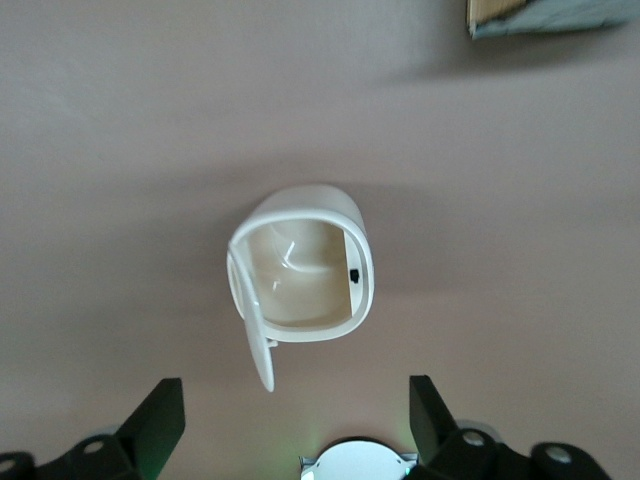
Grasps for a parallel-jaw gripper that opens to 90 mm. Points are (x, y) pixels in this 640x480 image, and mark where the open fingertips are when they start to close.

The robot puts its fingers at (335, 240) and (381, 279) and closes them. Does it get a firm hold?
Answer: No

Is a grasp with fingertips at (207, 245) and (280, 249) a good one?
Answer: Yes

